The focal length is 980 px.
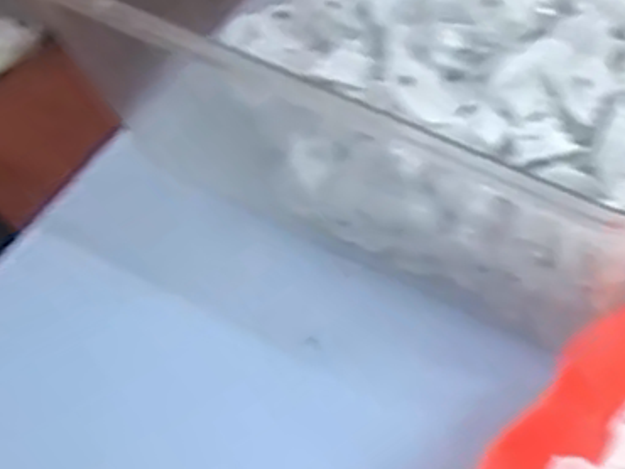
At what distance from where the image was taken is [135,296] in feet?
1.705

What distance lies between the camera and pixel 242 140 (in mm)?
509

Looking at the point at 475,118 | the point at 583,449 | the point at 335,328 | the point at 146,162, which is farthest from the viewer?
the point at 146,162

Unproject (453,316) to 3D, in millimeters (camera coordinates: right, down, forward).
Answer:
(64, 37, 443)

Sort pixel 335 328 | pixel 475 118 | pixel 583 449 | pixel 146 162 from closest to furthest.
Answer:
pixel 583 449, pixel 475 118, pixel 335 328, pixel 146 162

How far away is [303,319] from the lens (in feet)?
1.606

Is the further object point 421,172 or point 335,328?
point 335,328

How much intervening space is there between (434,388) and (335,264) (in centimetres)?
7.5

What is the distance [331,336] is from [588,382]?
15.4 cm

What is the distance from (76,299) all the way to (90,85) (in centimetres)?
38.2

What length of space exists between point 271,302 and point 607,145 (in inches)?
7.80

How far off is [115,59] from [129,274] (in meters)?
0.355

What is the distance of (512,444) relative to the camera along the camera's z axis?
1.124 feet

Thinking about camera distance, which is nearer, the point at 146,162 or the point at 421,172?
the point at 421,172

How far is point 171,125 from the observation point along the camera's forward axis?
533 millimetres

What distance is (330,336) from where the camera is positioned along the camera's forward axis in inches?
18.93

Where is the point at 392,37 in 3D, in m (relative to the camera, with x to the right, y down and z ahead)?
(0.036, -0.085, 0.440)

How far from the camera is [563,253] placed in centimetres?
36.3

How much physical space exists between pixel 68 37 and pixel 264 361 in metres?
0.404

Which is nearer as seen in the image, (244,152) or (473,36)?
(473,36)

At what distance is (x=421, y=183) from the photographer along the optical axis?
397 mm

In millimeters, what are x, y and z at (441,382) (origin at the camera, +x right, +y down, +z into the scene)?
(60, 69, 453)

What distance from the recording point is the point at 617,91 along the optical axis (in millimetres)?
382
